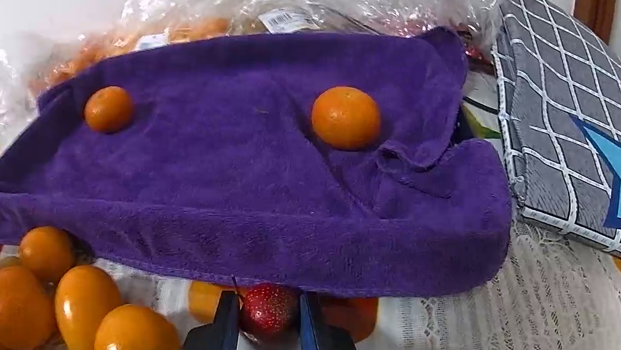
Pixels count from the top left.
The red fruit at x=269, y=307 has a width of 19 millimeters.
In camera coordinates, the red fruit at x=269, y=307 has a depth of 112 millimeters.
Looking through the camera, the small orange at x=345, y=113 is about 165 millimeters away.
